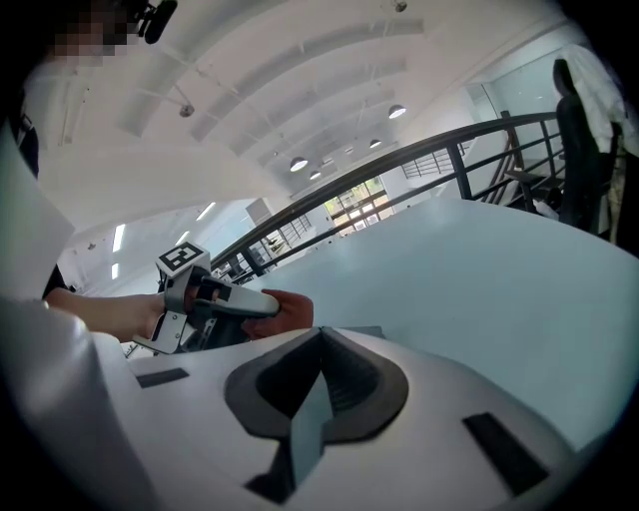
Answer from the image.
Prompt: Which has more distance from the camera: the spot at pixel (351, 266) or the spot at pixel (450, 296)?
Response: the spot at pixel (351, 266)

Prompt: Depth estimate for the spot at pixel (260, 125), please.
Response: ~2.89 m

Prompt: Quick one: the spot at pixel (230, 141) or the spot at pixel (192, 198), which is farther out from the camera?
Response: the spot at pixel (230, 141)

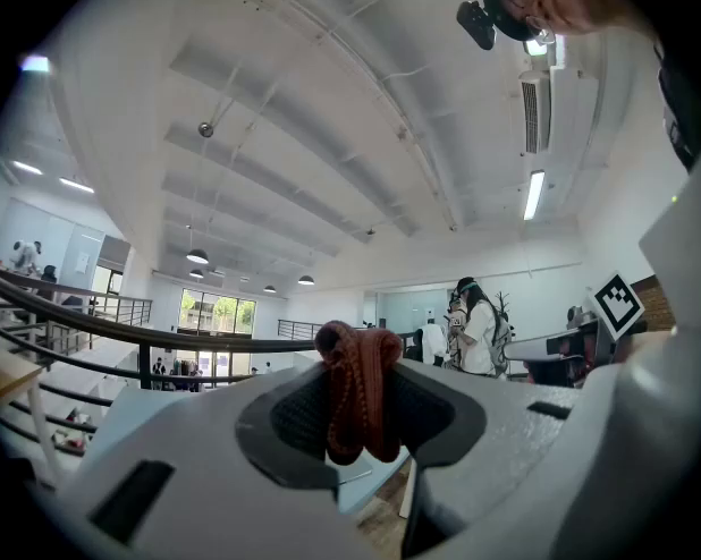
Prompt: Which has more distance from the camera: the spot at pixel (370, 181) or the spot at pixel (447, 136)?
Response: the spot at pixel (370, 181)

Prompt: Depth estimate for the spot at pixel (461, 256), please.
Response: ~3.52 m

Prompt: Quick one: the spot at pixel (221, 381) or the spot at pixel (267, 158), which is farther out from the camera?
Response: the spot at pixel (267, 158)

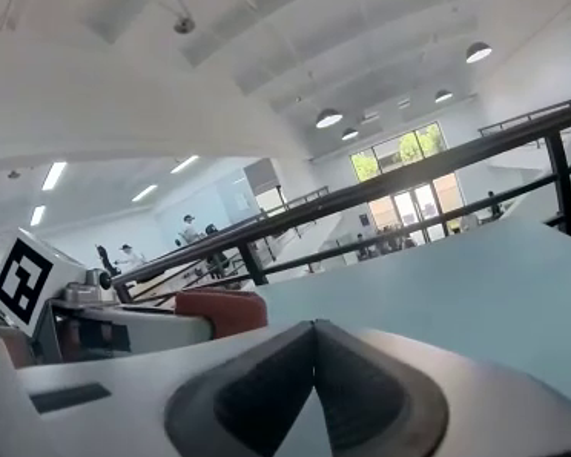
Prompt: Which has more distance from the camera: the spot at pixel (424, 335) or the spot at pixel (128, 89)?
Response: the spot at pixel (128, 89)

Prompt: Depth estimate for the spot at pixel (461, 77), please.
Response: ~4.17 m

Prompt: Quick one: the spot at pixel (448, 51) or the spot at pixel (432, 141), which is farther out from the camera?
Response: the spot at pixel (432, 141)

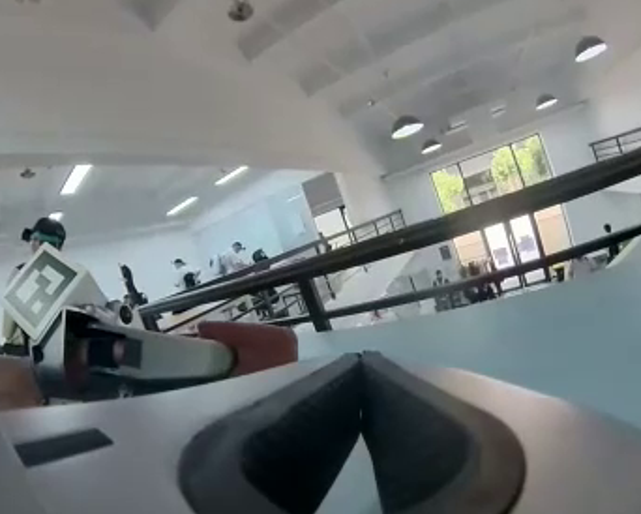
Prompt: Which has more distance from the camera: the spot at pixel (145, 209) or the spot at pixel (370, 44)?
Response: the spot at pixel (145, 209)

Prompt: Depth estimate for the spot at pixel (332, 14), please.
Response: ~2.72 m

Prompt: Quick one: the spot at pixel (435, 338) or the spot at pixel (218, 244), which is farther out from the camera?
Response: the spot at pixel (218, 244)

